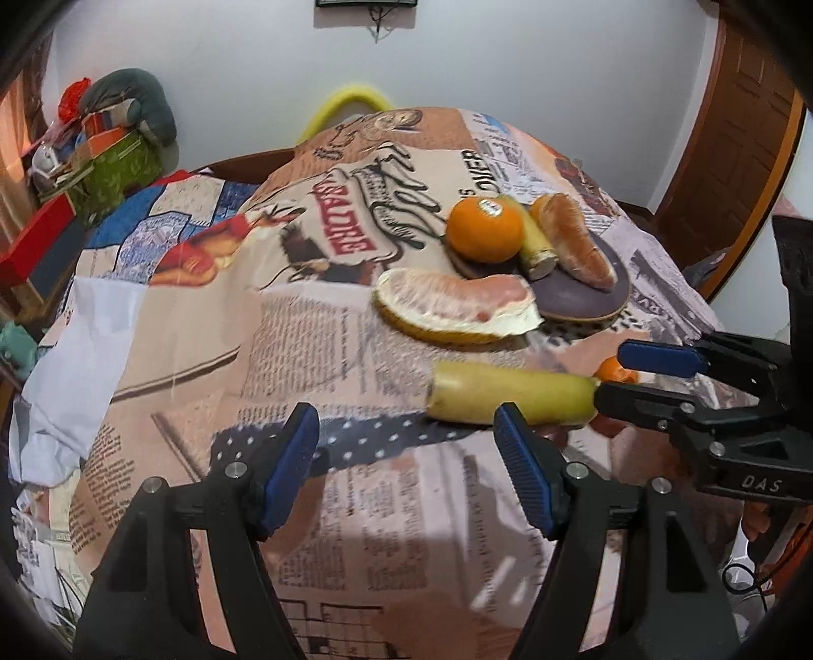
how long is the peeled pink pomelo segment at (430, 305)
(Unit: cm) Tell me briefly.
Answer: Roughly 11.6 cm.
The dark round plate at (563, 299) or the peeled pink pomelo segment at (430, 305), farther from camera? Tell me briefly.
Answer: The dark round plate is farther.
How far is the dark round plate at (563, 299) located from the peeled pink pomelo segment at (430, 305)? (Unit: cm) Tell me briefly.
Answer: Around 12.9 cm.
